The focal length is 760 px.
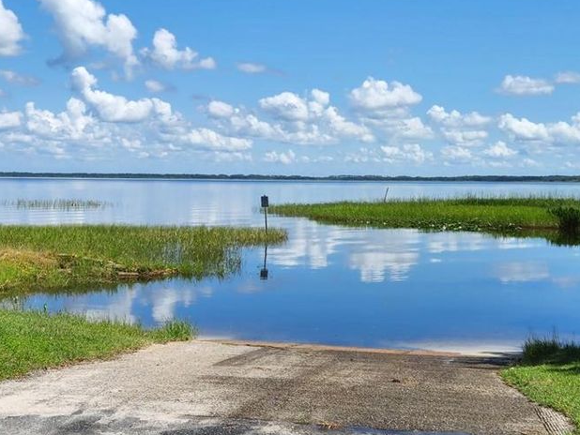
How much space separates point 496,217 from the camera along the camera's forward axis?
62942 mm

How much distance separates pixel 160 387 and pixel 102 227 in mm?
35115

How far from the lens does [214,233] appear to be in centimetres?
4310

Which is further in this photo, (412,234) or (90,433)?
(412,234)

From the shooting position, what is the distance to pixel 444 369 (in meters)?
12.2

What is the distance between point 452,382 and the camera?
10545mm

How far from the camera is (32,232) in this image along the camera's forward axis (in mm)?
38155

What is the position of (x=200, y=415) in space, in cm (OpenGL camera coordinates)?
(-93, -207, -784)

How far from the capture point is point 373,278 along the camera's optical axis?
103ft

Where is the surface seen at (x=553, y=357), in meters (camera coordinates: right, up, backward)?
(4.77, -2.54, -13.59)

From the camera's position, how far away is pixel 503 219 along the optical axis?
62.3 meters

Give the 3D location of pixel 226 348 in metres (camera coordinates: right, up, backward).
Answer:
(-1.21, -2.51, -14.44)

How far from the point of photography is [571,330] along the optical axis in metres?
21.0

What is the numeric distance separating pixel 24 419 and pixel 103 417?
2.51 ft

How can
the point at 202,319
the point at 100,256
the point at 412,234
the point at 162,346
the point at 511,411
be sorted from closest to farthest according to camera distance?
the point at 511,411
the point at 162,346
the point at 202,319
the point at 100,256
the point at 412,234

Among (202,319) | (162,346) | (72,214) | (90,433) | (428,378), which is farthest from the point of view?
(72,214)

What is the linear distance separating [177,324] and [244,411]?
32.9ft

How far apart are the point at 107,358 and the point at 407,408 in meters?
5.58

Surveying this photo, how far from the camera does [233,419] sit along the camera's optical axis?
303 inches

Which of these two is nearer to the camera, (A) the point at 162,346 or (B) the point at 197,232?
(A) the point at 162,346

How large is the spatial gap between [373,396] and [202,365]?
10.8 feet

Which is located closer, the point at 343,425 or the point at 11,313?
the point at 343,425

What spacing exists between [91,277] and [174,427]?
23006 mm
